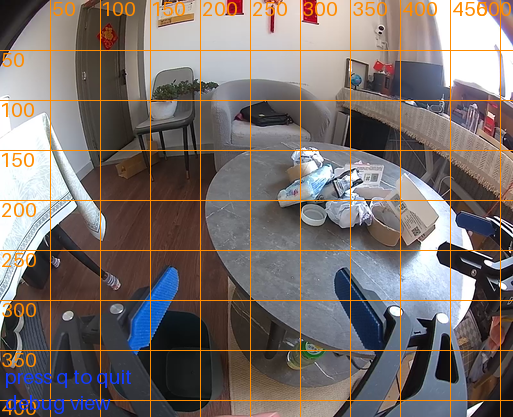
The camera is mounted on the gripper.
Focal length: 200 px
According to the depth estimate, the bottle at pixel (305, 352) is 28.5cm from the camera.
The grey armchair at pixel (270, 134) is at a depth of 106.2cm.
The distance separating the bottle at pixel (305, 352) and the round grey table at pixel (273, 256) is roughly 24.7cm.
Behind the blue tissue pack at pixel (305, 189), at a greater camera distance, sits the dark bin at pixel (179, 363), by 24.1cm.
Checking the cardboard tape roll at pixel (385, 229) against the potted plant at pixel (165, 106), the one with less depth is the cardboard tape roll.
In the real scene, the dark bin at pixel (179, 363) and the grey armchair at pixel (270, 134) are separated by 115.1cm, point to point.
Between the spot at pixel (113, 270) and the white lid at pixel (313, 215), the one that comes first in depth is the white lid at pixel (313, 215).
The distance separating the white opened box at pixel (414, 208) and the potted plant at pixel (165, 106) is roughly 143.7cm.
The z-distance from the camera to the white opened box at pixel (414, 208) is 17.7cm.
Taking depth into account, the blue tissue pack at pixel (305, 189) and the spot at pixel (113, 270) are 91.8cm apart.
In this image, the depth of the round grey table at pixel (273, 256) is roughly 18.6cm.
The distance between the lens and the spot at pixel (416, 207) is 17.5cm.
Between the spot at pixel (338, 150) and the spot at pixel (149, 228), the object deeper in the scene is the spot at pixel (149, 228).
